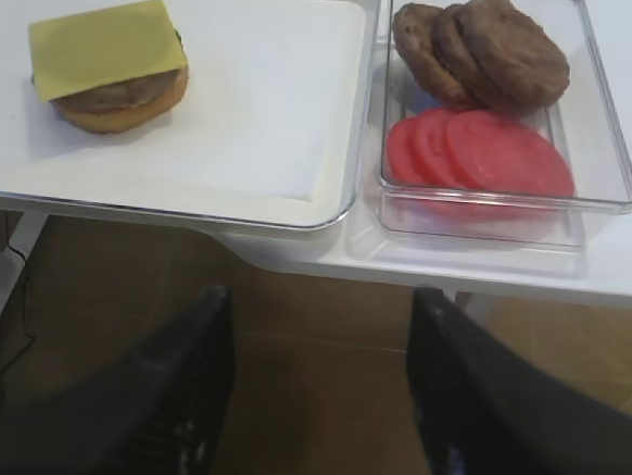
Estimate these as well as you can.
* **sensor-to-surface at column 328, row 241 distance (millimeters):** 313
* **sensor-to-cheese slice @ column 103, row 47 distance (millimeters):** 344
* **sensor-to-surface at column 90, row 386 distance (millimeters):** 76
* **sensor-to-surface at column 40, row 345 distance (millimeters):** 1273
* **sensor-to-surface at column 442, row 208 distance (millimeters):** 294
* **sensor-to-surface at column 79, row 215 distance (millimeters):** 315
